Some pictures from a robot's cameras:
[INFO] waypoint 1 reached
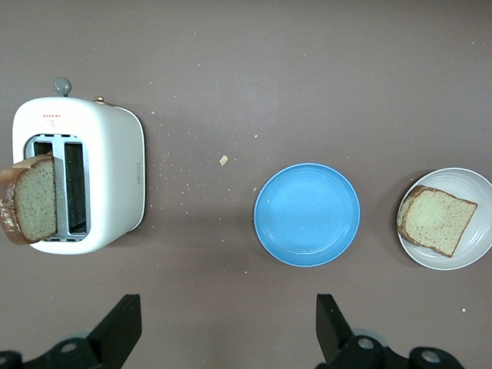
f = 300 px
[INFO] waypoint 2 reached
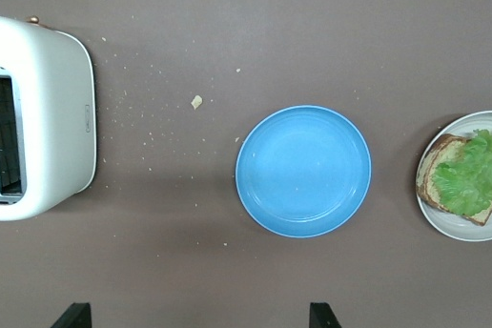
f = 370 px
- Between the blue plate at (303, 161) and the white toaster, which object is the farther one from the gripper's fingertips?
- the blue plate
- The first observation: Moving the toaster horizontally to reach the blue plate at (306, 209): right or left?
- right
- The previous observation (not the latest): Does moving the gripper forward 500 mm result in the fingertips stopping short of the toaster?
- no
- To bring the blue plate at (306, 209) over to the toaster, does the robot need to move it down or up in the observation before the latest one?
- up
